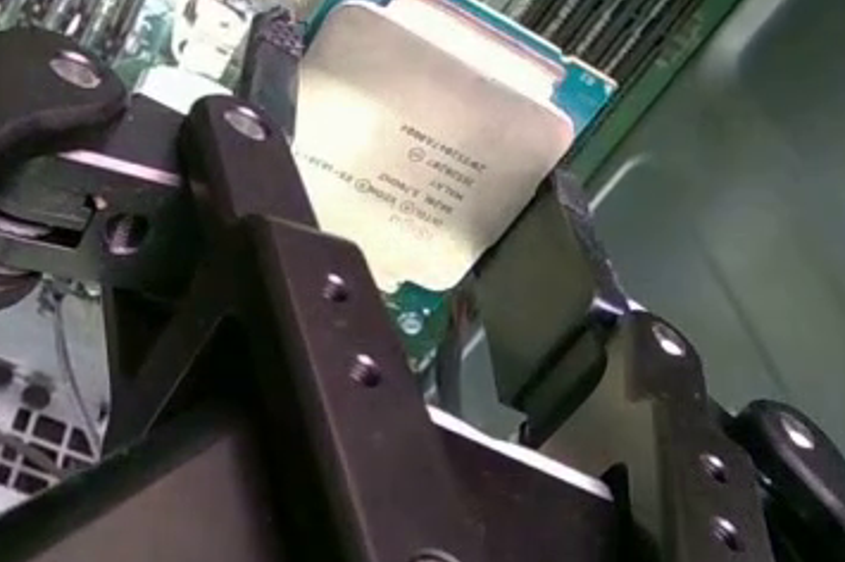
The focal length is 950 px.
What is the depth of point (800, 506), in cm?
10.8
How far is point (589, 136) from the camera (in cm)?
26.4
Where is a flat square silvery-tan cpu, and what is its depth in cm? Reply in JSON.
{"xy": [436, 139], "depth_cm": 14.8}
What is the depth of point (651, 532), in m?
0.088
